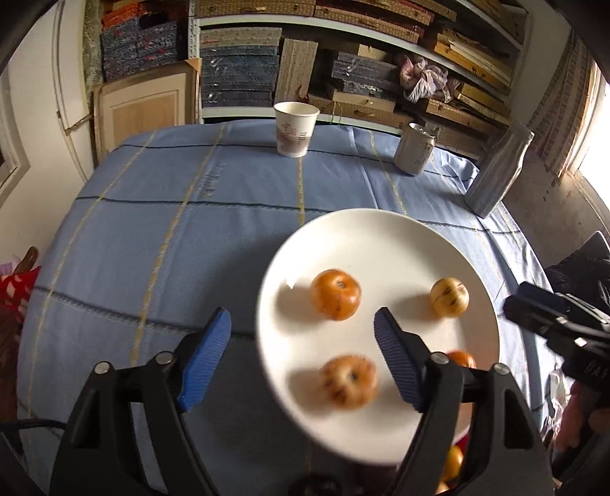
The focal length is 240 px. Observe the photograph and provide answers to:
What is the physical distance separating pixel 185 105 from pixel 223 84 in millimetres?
225

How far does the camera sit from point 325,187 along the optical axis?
333 millimetres

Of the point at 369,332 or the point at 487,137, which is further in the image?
the point at 487,137

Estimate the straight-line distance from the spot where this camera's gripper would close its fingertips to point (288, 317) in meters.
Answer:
0.06

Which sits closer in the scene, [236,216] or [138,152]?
[236,216]

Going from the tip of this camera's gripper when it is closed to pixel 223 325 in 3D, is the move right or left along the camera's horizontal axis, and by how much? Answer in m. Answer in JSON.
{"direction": "left", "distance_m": 0.033}

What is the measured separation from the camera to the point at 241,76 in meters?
0.90

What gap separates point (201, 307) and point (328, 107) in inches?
46.77

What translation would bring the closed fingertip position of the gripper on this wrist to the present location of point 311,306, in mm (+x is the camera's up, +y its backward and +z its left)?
(-13, -73, -9)

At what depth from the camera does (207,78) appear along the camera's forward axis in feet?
2.84

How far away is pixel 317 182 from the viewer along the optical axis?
338 millimetres

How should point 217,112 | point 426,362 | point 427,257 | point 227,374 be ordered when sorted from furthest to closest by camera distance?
point 217,112, point 427,257, point 227,374, point 426,362

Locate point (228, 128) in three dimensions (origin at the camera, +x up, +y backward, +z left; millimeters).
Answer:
(249, -411, 148)

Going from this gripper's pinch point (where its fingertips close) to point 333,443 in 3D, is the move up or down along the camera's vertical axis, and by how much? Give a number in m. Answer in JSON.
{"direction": "down", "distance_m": 0.091}

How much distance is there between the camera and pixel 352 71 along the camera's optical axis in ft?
2.92

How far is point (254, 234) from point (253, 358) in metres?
0.14

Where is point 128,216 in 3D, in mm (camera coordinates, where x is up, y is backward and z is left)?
(47, -249, 232)

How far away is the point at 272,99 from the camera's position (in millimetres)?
1034

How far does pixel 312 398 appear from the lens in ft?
0.48

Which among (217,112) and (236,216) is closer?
(236,216)

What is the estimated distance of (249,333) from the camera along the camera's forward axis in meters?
0.19

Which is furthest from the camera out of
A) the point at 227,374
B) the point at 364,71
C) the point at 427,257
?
the point at 364,71

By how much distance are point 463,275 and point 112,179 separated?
1.768ft

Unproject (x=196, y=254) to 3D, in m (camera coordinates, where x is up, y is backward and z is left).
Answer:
(-0.003, -0.234, 0.112)

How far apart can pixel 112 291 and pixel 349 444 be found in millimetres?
260

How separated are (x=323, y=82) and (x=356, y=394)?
1.37m

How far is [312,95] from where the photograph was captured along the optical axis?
1033mm
